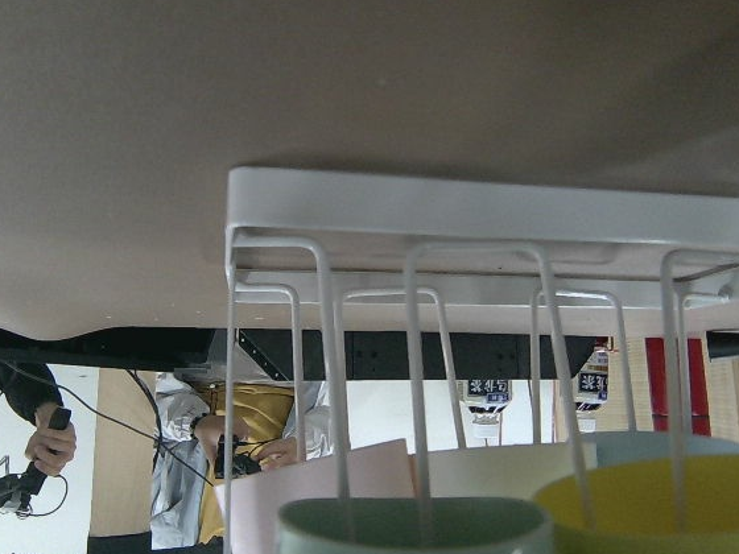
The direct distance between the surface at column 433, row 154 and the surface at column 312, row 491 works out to 12.6 centimetres.
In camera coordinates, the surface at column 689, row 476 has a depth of 17.8 centimetres.
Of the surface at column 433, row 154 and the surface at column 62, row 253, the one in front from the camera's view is the surface at column 433, row 154.
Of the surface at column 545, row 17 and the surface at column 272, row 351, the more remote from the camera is the surface at column 272, row 351.
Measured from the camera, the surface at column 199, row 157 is 13.6 centimetres away.
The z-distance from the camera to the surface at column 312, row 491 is 20.6 centimetres.
